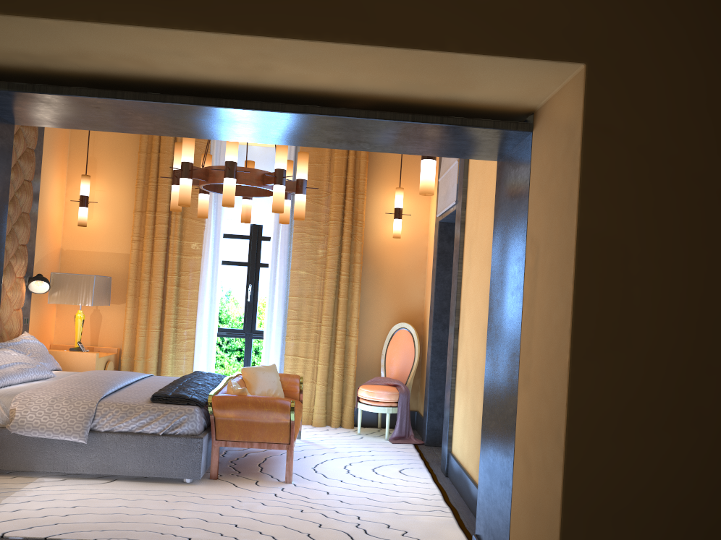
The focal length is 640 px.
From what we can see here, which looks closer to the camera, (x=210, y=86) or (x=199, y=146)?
(x=210, y=86)

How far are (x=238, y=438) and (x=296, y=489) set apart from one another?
0.55m

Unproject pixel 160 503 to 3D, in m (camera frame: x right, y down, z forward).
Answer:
(-1.24, 1.45, 3.95)

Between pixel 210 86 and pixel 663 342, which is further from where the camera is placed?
pixel 210 86

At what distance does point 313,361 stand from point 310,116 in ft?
14.2

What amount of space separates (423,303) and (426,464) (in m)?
2.06

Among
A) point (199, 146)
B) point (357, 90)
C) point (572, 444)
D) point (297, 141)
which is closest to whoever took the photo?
point (572, 444)

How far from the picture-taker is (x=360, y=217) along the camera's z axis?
678 cm

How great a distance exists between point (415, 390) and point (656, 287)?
491 cm

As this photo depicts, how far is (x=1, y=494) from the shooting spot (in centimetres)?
394

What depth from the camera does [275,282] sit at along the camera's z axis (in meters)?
6.83

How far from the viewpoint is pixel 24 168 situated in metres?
5.75

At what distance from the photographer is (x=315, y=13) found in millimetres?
2173

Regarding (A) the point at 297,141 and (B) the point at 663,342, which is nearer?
(B) the point at 663,342

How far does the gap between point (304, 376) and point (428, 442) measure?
149cm

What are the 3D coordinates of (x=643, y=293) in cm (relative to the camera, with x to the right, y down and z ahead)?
(96, 8, 218)

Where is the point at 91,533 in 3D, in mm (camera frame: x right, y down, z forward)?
(-1433, 1408, 3393)

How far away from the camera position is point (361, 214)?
6776 mm

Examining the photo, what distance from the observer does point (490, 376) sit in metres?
3.16

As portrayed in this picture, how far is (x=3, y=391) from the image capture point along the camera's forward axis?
181 inches

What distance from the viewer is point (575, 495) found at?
2140mm

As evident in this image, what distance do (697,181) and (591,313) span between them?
0.59m

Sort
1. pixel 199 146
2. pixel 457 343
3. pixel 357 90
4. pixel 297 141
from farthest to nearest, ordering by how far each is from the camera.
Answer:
pixel 199 146 > pixel 457 343 > pixel 297 141 > pixel 357 90
